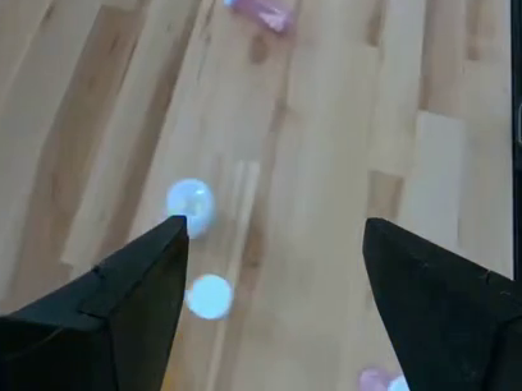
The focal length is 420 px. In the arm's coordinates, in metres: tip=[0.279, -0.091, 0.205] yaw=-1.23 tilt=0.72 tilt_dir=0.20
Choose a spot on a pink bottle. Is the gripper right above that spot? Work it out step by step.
Pink bottle: pixel (246, 0)
Spot straight below the gripper: (228, 292)
Gap right in the picture ≈ 0.012 m
Gap up in the picture ≈ 0.264 m
Picture right, in the arm's axes = (cos(yaw), sin(yaw)) = (cos(-1.23), sin(-1.23)) = (0.334, -0.942)
Picture up, in the arm's axes = (-sin(yaw), cos(yaw)) = (0.942, 0.334)
Move = gap right × picture right + gap up × picture up = 0.012 × (0.334, -0.942) + 0.264 × (0.942, 0.334) = (0.253, 0.077) m
Goal = tip + move = (0.279, -0.091) + (0.253, 0.077) = (0.532, -0.014) m
Distance to move = √(0.253² + 0.077²) = 0.264 m
Lined up (within 0.02 m)? 0.264 ≥ 0.02, so no
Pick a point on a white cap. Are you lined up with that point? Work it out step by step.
White cap: pixel (209, 295)
Spot straight below the gripper: (228, 292)
Gap right in the picture ≈ -0.016 m
Gap up in the picture ≈ -0.006 m
Picture right, in the arm's axes = (cos(yaw), sin(yaw)) = (cos(-1.23), sin(-1.23)) = (0.334, -0.942)
Picture up, in the arm's axes = (-sin(yaw), cos(yaw)) = (0.942, 0.334)
Move = gap right × picture right + gap up × picture up = -0.016 × (0.334, -0.942) + (-0.006) × (0.942, 0.334) = (-0.011, 0.013) m
Goal = tip + move = (0.279, -0.091) + (-0.011, 0.013) = (0.268, -0.078) m
Distance to move = √((-0.011)² + 0.013²) = 0.017 m
Lined up (within 0.02 m)? 0.017 < 0.02, so yes
